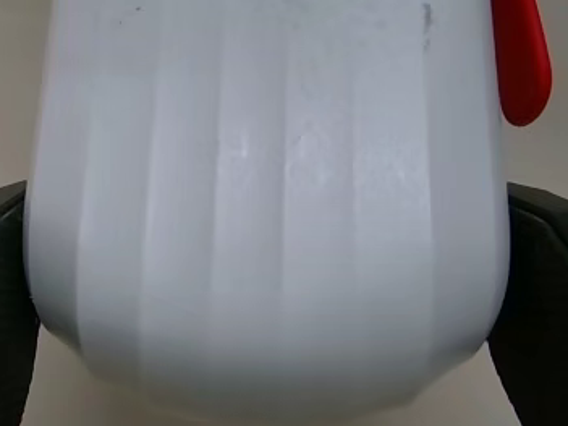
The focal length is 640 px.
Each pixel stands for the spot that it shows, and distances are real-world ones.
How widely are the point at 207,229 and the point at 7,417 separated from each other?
0.113 feet

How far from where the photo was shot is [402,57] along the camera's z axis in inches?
2.97

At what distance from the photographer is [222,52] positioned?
0.075m

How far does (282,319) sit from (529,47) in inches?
2.20

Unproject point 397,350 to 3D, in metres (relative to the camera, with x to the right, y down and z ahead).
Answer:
(0.012, 0.014, 0.071)

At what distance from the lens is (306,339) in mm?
69

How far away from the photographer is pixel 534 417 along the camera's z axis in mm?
82

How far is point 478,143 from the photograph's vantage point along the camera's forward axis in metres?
0.076

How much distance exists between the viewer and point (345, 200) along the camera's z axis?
7.1cm

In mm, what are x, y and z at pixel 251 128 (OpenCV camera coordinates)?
(-4, -10, 73)

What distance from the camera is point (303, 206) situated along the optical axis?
71 millimetres

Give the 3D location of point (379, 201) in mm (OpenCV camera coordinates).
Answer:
(10, -1, 72)

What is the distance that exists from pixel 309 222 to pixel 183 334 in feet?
0.061

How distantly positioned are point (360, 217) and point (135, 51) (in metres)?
0.034

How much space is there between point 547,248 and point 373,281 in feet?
0.074

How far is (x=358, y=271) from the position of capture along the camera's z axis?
0.230ft

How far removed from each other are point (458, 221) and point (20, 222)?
0.179 feet

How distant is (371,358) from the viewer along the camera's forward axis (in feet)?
0.231
